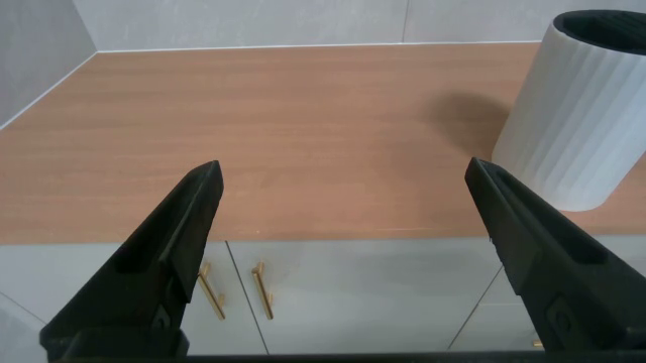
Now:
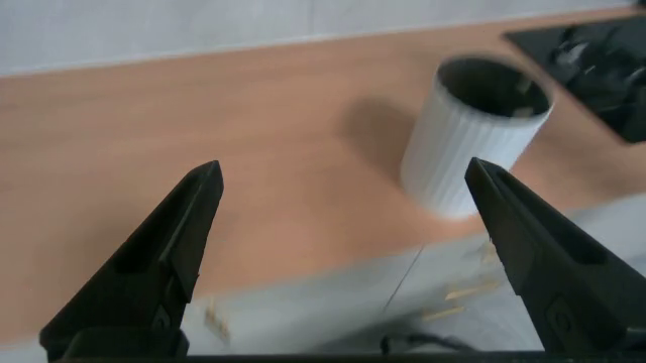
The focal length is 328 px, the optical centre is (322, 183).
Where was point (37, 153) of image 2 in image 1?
[142, 104]
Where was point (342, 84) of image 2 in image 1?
[431, 79]
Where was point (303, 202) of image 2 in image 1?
[378, 168]
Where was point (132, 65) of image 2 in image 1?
[235, 52]
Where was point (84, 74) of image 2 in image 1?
[194, 56]
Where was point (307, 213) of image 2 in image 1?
[381, 177]
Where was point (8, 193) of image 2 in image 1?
[111, 127]
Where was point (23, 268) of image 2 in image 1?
[104, 182]
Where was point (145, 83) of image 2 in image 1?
[243, 65]
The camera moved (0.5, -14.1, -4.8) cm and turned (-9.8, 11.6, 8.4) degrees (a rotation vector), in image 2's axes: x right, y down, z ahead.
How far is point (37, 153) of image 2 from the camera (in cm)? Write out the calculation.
Same point in image 1: (142, 104)
Lens distortion: too large to triangulate
Depth ≈ 56.7 cm
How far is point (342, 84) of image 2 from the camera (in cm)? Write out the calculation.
Same point in image 1: (431, 79)
Lens distortion: small
Corrected for the turn = (431, 79) rotated by (9.8, -11.6, -8.4) degrees = (346, 8)
Disparity in y = 8 − 84 = -76 px
Pixels from centre = 8 − 183 = -175 px
Depth = (focal length × move down − pixels from centre × move ahead) ÷ disparity = (328 × (-14.1) − (-175) × (-4.8)) ÷ (-76) = (-4624.8 − 840) ÷ (-76) = -5464.8 ÷ (-76) = 71.9 cm
